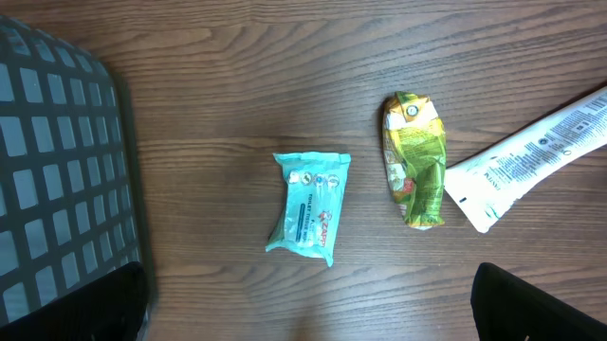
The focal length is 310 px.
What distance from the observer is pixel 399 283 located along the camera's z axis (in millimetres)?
377

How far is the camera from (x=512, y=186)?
0.32 m

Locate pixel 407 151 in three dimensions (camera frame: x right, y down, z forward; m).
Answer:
(0.102, -0.020, 0.304)

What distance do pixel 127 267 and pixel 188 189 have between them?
31.1 cm

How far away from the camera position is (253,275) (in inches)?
15.46

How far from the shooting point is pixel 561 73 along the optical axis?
0.32m

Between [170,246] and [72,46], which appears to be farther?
[170,246]

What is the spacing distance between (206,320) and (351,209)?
0.811ft

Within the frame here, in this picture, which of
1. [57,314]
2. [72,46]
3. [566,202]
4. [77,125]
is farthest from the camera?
[566,202]

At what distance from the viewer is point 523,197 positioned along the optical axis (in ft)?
1.13

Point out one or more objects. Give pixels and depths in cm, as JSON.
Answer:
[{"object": "green packet", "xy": [414, 158], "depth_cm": 30.4}, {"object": "teal packet", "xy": [308, 214], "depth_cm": 33.9}]

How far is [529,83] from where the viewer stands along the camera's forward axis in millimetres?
324

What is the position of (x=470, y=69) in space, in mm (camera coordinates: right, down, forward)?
(178, -109, 327)

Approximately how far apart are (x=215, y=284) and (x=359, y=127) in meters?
0.27

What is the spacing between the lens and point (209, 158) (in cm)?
37.1

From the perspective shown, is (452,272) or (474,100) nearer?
(474,100)

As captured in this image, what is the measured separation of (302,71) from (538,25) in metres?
0.25

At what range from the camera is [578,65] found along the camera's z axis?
0.32 m
